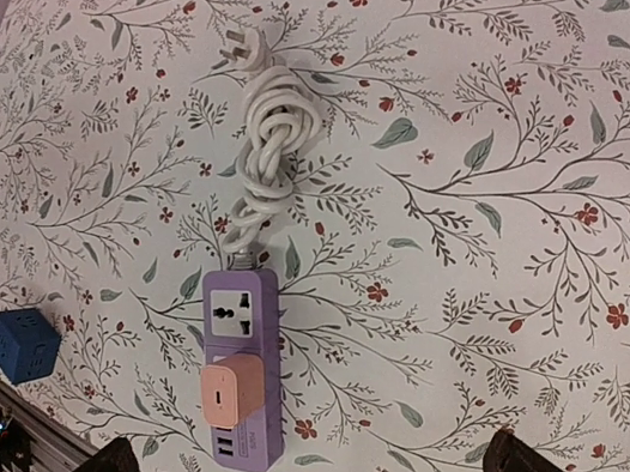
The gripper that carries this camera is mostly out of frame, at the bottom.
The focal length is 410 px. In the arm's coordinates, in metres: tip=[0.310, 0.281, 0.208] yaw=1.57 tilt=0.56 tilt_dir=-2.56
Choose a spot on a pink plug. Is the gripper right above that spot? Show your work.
Pink plug: at (234, 380)
Where the gripper would land: (401, 333)
Error right in the picture ≈ -0.093 m
Error up in the picture ≈ -0.020 m
Picture right, in the arm's axes = (cos(yaw), sin(yaw)) = (cos(1.57), sin(1.57)) = (0.001, 1.000)
Picture up, in the arm's axes = (-sin(yaw), cos(yaw)) = (-1.000, 0.001)
Move = error right · picture right + error up · picture up = -0.093 · (0.001, 1.000) + (-0.020) · (-1.000, 0.001) = (0.020, -0.093) m
Goal = tip + move = (0.310, 0.281) + (0.020, -0.093) = (0.330, 0.188) m
Distance to move = √(0.020² + (-0.093)²) = 0.095 m
Lined up (within 0.02 m)? 0.095 ≥ 0.02, so no
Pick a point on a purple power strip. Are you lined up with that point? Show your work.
Purple power strip: at (249, 447)
Where the gripper would land: (401, 333)
Error right in the picture ≈ -0.108 m
Error up in the picture ≈ -0.087 m
Picture right, in the arm's axes = (cos(yaw), sin(yaw)) = (cos(1.57), sin(1.57)) = (0.001, 1.000)
Picture up, in the arm's axes = (-sin(yaw), cos(yaw)) = (-1.000, 0.001)
Move = error right · picture right + error up · picture up = -0.108 · (0.001, 1.000) + (-0.087) · (-1.000, 0.001) = (0.087, -0.108) m
Goal = tip + move = (0.310, 0.281) + (0.087, -0.108) = (0.397, 0.173) m
Distance to move = √(0.087² + (-0.108)²) = 0.139 m
Lined up (within 0.02 m)? 0.139 ≥ 0.02, so no
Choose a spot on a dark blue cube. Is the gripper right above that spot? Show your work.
Dark blue cube: at (23, 342)
Where the gripper would land: (401, 333)
Error right in the picture ≈ -0.360 m
Error up in the picture ≈ -0.024 m
Picture right, in the arm's axes = (cos(yaw), sin(yaw)) = (cos(1.57), sin(1.57)) = (0.001, 1.000)
Picture up, in the arm's axes = (-sin(yaw), cos(yaw)) = (-1.000, 0.001)
Move = error right · picture right + error up · picture up = -0.360 · (0.001, 1.000) + (-0.024) · (-1.000, 0.001) = (0.024, -0.360) m
Goal = tip + move = (0.310, 0.281) + (0.024, -0.360) = (0.334, -0.079) m
Distance to move = √(0.024² + (-0.360)²) = 0.361 m
Lined up (within 0.02 m)? 0.361 ≥ 0.02, so no
